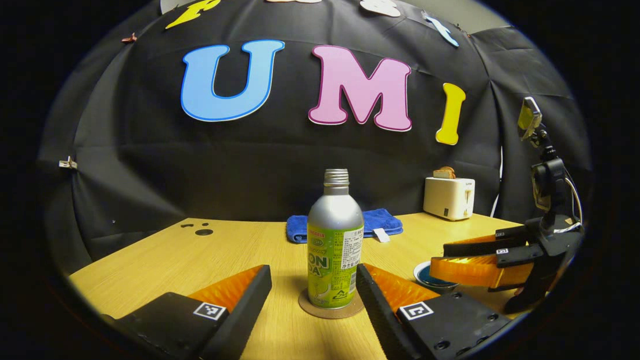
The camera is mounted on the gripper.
[request] Find the distance between the spot at pixel column 353, row 251 and the spot at pixel column 291, row 169. Answer in metres. A rough figure will do. Number only.
[reply] 0.38
[request] Say the depth of the spot at pixel column 183, row 92. Answer in metres. A rough figure will do. Number only.
[reply] 0.39
[request] which is nearer, the spot at pixel column 353, row 251 or the spot at pixel column 361, row 121
[reply] spot at pixel column 353, row 251
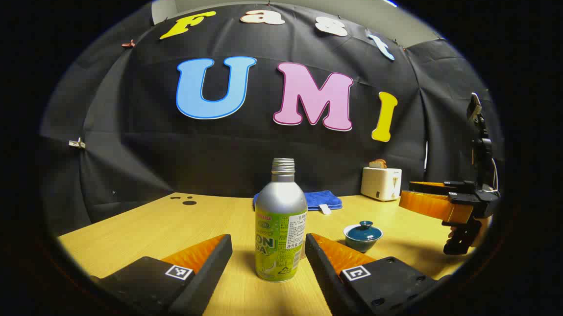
[request] Find the distance between the spot at pixel column 326, row 96 and the spot at pixel column 372, row 187. Answer in metres. A rough figure will do. Number only.
[reply] 0.48
[request] Say the depth of the spot at pixel column 352, row 233. Answer in metres. A rough figure will do. Number only.
[reply] 0.24
[request] which is nearer, the spot at pixel column 164, row 210 or the spot at pixel column 295, row 48
[reply] spot at pixel column 164, row 210
